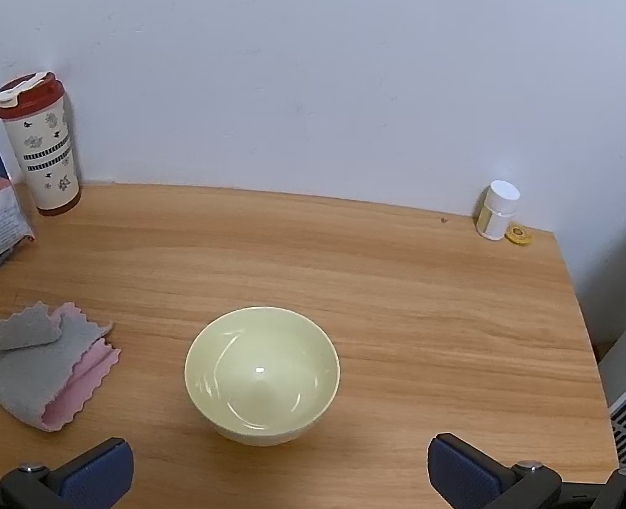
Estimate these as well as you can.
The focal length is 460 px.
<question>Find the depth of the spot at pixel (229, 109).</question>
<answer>about 20.3 inches</answer>
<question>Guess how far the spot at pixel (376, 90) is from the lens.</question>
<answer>about 19.1 inches</answer>
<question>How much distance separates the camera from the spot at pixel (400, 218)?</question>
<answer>about 22.3 inches</answer>
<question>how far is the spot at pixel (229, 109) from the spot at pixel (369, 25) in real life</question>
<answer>about 7.3 inches</answer>
